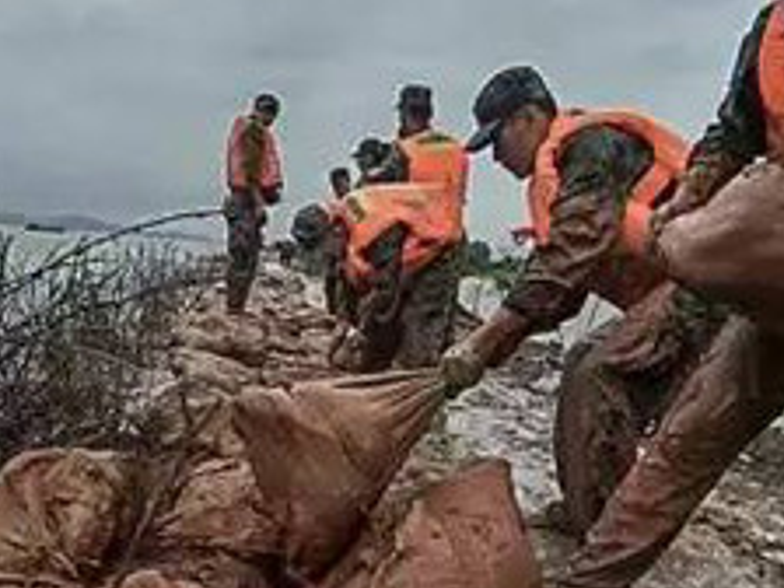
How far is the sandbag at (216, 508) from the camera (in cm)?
251.4
